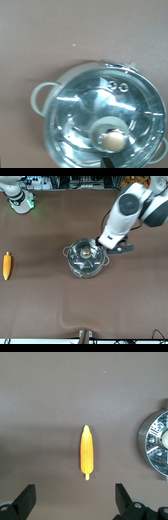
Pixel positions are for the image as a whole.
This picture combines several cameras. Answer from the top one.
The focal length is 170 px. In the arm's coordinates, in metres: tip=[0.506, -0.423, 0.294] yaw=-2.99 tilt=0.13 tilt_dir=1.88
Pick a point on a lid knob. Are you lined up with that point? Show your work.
Lid knob: at (113, 141)
Going straight down, the gripper lands at: (54, 114)
Gap right in the image ≈ 0.098 m
Gap up in the image ≈ -0.029 m
Image right, in the arm's axes = (cos(yaw), sin(yaw)) = (cos(-2.99), sin(-2.99)) = (-0.989, -0.151)
Image up, in the arm's axes = (-sin(yaw), cos(yaw)) = (0.151, -0.989)
Move = gap right × image right + gap up × image up = 0.098 × (-0.989, -0.151) + (-0.029) × (0.151, -0.989) = (-0.101, 0.014) m
New position = tip + move = (0.506, -0.423) + (-0.101, 0.014) = (0.405, -0.409) m
Length of the move = √((-0.101)² + 0.014²) = 0.102 m
Lined up (within 0.02 m)? 0.102 ≥ 0.02, so no
